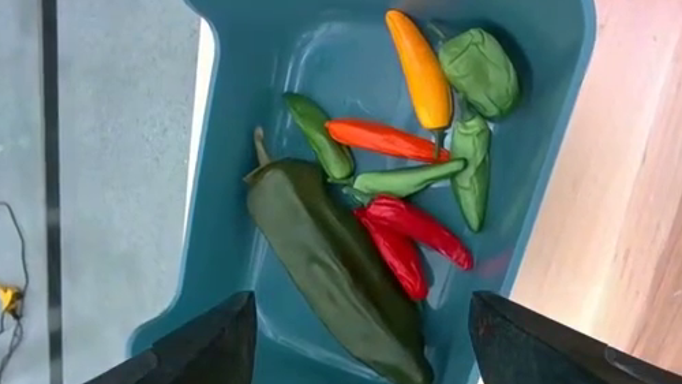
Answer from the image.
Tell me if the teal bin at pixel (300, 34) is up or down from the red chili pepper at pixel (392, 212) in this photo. up
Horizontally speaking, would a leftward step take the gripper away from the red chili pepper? yep
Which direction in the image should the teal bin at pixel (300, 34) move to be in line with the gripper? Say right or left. right
